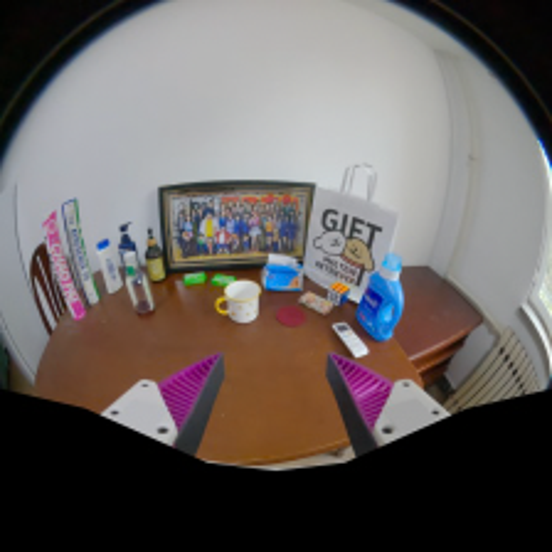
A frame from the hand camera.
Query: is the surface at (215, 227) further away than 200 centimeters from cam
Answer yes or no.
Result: No.
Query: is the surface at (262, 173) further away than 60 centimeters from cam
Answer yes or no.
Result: Yes.
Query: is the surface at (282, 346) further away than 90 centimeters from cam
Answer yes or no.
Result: No.
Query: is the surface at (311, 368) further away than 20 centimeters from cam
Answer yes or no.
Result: Yes.
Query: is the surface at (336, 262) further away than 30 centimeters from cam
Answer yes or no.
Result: Yes.
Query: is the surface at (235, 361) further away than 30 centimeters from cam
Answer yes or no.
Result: Yes.
